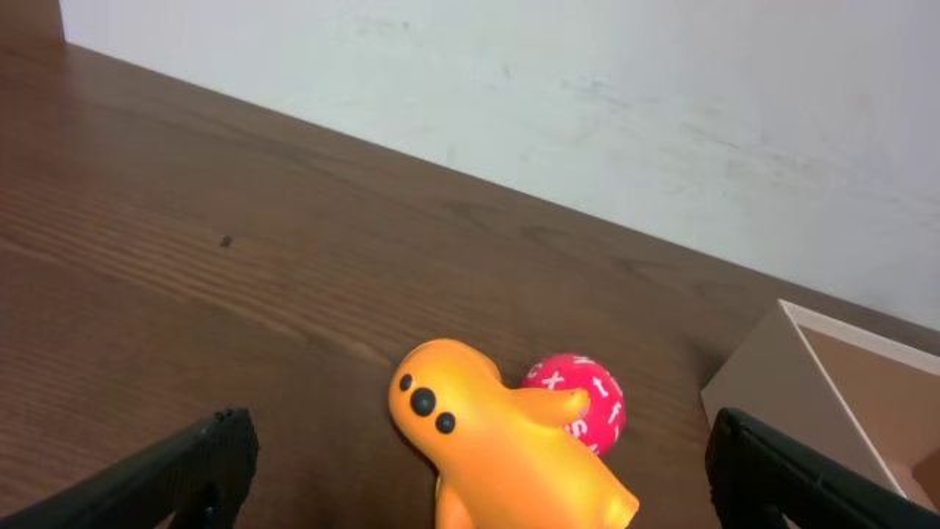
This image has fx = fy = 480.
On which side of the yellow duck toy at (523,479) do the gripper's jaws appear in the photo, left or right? left
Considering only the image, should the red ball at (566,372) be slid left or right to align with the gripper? left
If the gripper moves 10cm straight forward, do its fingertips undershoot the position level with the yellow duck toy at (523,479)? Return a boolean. False
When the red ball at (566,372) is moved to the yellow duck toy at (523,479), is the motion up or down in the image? down
